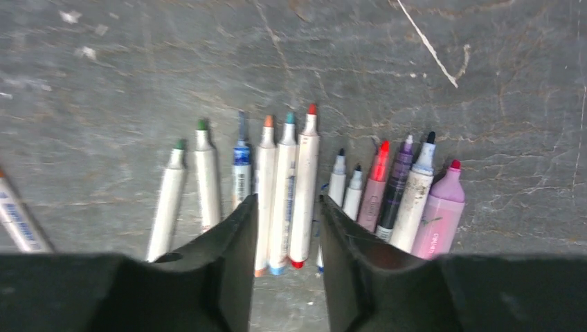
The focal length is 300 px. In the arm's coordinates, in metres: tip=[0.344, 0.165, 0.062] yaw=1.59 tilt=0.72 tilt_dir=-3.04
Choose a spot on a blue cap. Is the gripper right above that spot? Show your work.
Blue cap: at (275, 271)
Where the gripper would land: (295, 178)
Offset right in the picture ≈ -0.013 m
Offset up in the picture ≈ -0.067 m
Picture right, in the arm's axes = (cos(yaw), sin(yaw)) = (cos(1.59), sin(1.59)) = (-0.019, 1.000)
Picture up, in the arm's axes = (-sin(yaw), cos(yaw)) = (-1.000, -0.019)
Move = offset right × picture right + offset up × picture up = -0.013 × (-0.019, 1.000) + (-0.067) × (-1.000, -0.019) = (0.067, -0.012) m
Target = tip + move = (0.344, 0.165) + (0.067, -0.012) = (0.411, 0.153) m
Length of the move = √(0.067² + (-0.012)²) = 0.068 m
Lined up (within 0.02 m)? 0.068 ≥ 0.02, so no
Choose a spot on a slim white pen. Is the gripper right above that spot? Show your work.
Slim white pen: at (306, 171)
Where the gripper would land: (295, 178)
Offset right in the picture ≈ 0.008 m
Offset up in the picture ≈ 0.005 m
Picture right, in the arm's axes = (cos(yaw), sin(yaw)) = (cos(1.59), sin(1.59)) = (-0.019, 1.000)
Picture up, in the arm's axes = (-sin(yaw), cos(yaw)) = (-1.000, -0.019)
Move = offset right × picture right + offset up × picture up = 0.008 × (-0.019, 1.000) + 0.005 × (-1.000, -0.019) = (-0.005, 0.008) m
Target = tip + move = (0.344, 0.165) + (-0.005, 0.008) = (0.339, 0.173) m
Length of the move = √((-0.005)² + 0.008²) = 0.009 m
Lined up (within 0.02 m)? 0.009 < 0.02, so yes
